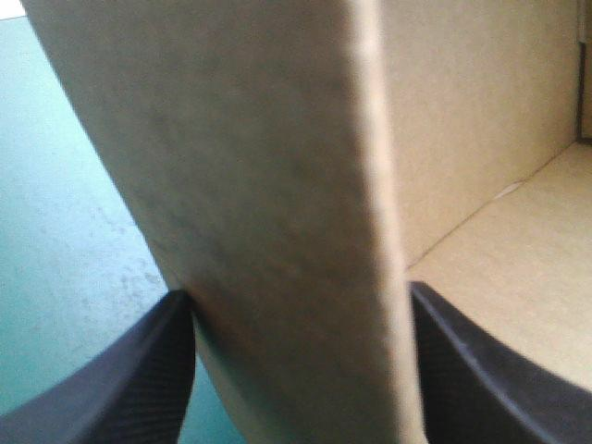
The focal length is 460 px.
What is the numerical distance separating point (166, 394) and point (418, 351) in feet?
0.181

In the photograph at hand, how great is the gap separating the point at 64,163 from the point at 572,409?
17.43 inches

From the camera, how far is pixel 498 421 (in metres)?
0.067

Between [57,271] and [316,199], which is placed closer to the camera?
[316,199]

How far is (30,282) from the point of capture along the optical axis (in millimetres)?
369

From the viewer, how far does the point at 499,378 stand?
0.241 ft

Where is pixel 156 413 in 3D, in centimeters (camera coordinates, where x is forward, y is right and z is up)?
(9.0, -2.6, -4.2)

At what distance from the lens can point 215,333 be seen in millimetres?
120

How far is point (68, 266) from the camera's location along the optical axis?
0.381m

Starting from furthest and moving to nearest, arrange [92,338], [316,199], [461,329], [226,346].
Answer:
[92,338] → [226,346] → [461,329] → [316,199]

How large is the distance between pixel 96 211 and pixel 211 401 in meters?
0.191

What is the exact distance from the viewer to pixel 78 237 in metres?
0.395

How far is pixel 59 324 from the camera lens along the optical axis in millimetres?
359

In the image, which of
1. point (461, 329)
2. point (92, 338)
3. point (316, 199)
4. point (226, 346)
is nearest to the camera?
point (316, 199)

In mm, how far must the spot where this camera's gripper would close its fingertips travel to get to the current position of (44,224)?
347

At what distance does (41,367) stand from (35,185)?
158 millimetres

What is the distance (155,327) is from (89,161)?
38.0 cm

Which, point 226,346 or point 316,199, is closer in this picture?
point 316,199

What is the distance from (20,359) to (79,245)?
9.6cm

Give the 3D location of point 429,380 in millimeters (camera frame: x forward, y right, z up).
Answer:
(98, 29, -39)

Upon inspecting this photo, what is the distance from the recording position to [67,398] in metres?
0.072

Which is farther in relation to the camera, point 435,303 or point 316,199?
point 435,303

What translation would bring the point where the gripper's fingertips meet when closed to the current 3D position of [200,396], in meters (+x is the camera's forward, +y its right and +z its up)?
(0.236, -0.073, -0.121)

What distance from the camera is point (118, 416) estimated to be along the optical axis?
0.071m

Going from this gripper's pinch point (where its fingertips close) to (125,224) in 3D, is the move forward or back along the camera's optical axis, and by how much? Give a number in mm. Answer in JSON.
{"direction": "forward", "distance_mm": 290}

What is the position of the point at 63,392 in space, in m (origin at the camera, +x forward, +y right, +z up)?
(0.073, -0.036, -0.031)

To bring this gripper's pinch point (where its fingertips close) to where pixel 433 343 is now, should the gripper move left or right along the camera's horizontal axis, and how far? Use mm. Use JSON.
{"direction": "right", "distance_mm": 27}
